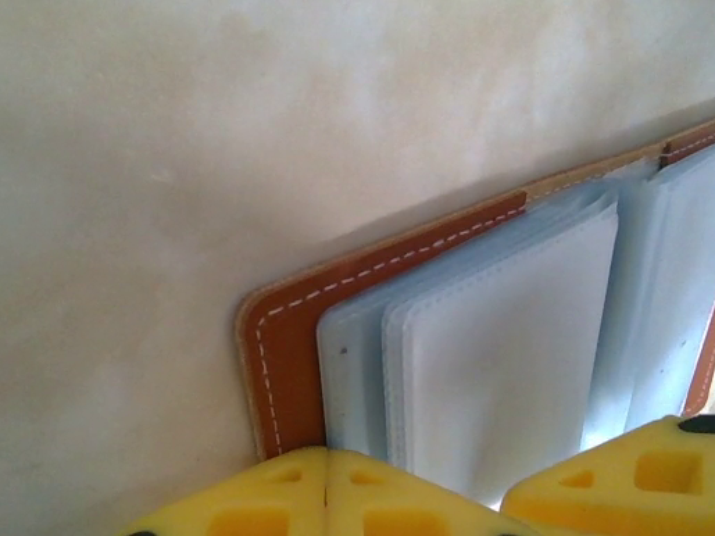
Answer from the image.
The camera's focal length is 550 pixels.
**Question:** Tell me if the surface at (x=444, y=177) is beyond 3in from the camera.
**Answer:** yes

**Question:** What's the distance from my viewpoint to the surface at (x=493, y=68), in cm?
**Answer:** 8.9cm

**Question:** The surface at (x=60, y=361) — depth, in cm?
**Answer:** 6.2cm

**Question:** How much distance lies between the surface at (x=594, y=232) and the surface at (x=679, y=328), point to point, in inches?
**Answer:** 2.5in

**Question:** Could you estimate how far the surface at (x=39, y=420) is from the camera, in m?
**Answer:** 0.063m

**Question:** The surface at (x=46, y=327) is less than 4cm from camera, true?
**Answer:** no

